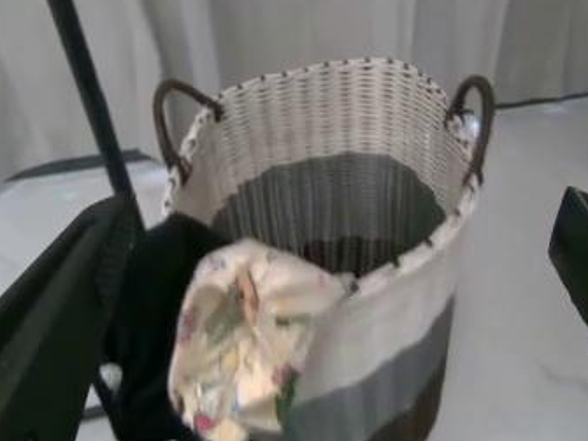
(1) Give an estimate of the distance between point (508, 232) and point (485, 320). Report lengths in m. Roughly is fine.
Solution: Approximately 0.24 m.
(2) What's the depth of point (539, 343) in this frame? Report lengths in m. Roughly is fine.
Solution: Roughly 0.93 m from the viewpoint.
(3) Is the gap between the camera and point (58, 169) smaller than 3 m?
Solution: yes
